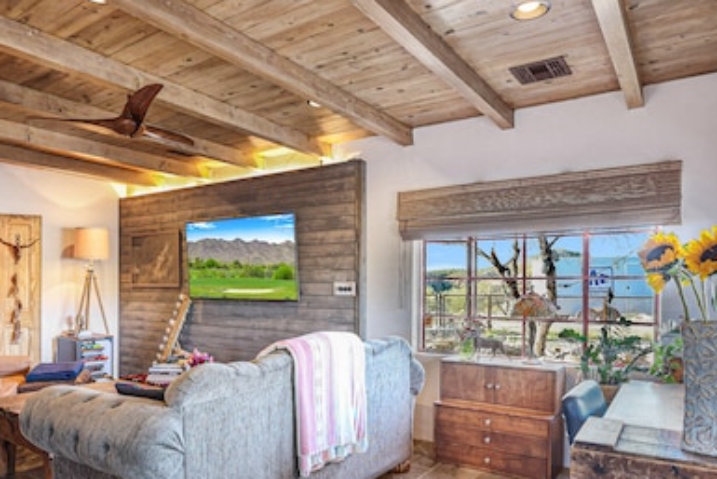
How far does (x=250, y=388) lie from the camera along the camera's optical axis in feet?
7.71

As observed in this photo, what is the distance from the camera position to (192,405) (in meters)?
2.09

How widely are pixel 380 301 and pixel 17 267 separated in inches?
157

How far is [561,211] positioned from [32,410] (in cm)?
356

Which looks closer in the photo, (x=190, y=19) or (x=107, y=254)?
(x=190, y=19)

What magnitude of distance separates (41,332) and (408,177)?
4396mm

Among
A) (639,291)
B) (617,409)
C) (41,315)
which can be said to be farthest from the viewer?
(41,315)

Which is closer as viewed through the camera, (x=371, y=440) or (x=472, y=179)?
(x=371, y=440)

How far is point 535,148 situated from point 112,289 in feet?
16.7

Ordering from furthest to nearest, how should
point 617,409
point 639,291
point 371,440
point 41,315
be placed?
point 41,315 → point 639,291 → point 371,440 → point 617,409

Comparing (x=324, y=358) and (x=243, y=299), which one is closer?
(x=324, y=358)

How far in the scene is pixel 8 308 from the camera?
17.8 ft

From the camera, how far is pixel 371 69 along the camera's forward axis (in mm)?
3689

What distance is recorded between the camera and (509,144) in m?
4.43

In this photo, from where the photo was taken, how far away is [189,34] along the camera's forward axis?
2770 millimetres

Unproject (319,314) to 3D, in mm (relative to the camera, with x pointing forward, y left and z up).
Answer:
(4960, 376, -698)

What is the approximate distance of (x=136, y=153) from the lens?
18.0ft

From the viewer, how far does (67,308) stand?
607cm

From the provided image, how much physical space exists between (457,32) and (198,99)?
6.15 feet

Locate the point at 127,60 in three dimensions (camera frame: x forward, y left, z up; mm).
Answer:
(3382, 1454, 1108)

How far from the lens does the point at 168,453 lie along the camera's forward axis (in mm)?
1953

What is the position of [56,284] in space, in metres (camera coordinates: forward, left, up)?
(5.96, 3.52, -0.52)

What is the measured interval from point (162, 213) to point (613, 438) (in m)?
5.65
